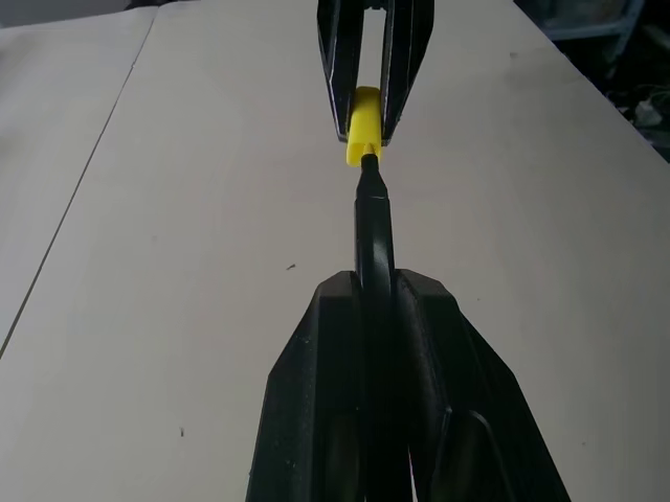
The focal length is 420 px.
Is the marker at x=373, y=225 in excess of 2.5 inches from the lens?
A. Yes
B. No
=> A
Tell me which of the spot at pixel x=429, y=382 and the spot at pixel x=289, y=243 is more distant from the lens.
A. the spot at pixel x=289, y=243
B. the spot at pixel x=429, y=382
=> A
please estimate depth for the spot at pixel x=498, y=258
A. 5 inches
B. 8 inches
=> B
